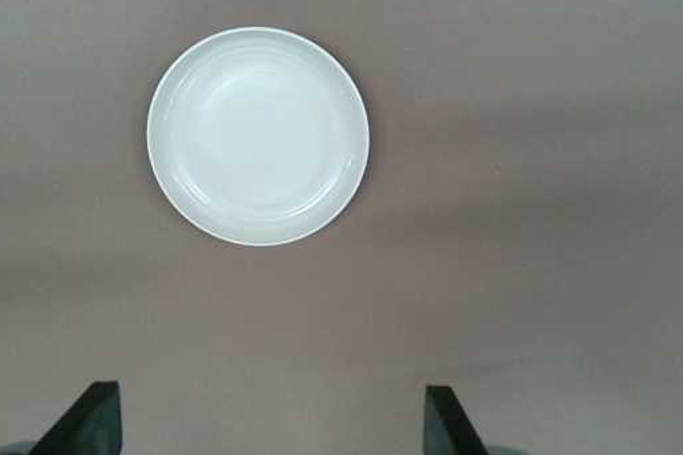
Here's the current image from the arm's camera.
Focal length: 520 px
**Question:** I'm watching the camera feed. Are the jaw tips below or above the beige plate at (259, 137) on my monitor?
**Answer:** The jaw tips appear below the beige plate at (259, 137) in the image.

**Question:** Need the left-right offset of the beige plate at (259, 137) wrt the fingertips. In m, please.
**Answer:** Roughly 0.035 meters to the left.

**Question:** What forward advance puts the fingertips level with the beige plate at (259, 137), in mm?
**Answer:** 331 millimeters from the fingertips.

